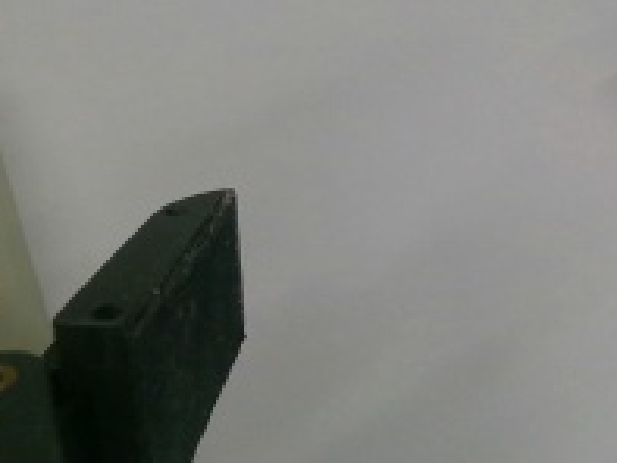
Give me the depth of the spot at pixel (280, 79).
23.2 cm
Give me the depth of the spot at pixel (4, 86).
23.6 cm
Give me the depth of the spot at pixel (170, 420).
7.8 cm
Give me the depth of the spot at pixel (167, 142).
22.0 cm
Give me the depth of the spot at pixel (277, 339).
18.4 cm
